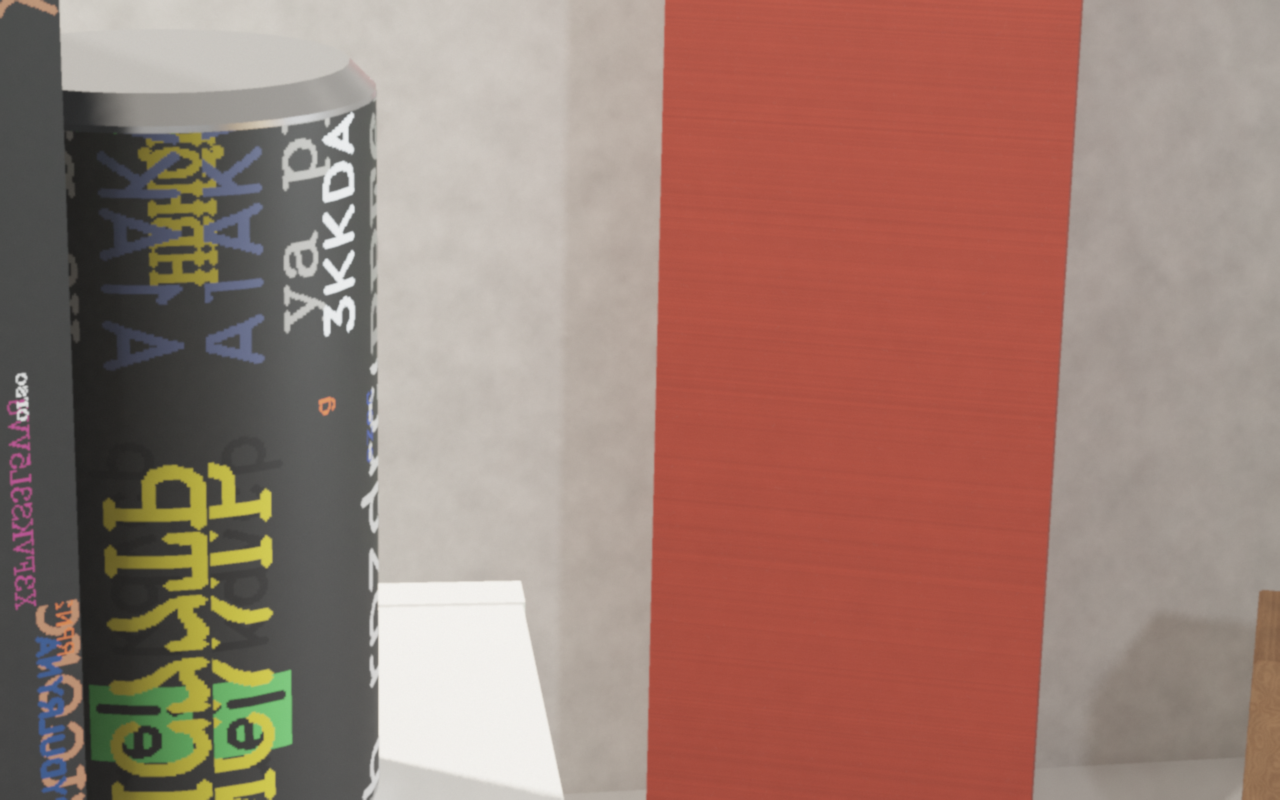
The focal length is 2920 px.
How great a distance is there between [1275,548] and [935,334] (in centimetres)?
89.6

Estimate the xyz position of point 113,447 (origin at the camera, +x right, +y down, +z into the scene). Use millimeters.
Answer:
(-76, 7, 422)

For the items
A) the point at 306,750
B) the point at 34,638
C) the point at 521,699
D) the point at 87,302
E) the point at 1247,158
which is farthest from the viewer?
the point at 1247,158

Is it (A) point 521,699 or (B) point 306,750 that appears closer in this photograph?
(B) point 306,750

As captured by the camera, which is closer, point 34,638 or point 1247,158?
point 34,638

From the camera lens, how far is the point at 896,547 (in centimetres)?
314.5

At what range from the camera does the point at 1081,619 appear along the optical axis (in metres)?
3.74

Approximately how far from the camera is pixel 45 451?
0.38 m

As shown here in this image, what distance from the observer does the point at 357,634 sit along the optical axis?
453 millimetres

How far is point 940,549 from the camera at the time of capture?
3134 millimetres

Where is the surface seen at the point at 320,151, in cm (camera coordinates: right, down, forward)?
(-4.6, -3.6, 42.4)

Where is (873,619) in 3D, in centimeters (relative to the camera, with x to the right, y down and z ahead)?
(25.4, 23.9, 317.3)

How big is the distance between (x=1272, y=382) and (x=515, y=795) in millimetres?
3320

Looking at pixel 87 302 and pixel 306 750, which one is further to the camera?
pixel 306 750

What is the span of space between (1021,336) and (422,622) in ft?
8.32

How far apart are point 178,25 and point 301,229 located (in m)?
2.97

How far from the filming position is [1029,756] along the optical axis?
124.99 inches

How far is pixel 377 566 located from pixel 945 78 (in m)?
2.59

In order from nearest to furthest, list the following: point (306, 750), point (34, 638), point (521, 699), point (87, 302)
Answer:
1. point (34, 638)
2. point (87, 302)
3. point (306, 750)
4. point (521, 699)

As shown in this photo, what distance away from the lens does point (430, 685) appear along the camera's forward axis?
0.53 m

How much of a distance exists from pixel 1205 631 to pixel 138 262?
347.2 cm

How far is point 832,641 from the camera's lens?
3.19m

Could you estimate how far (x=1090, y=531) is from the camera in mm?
3709
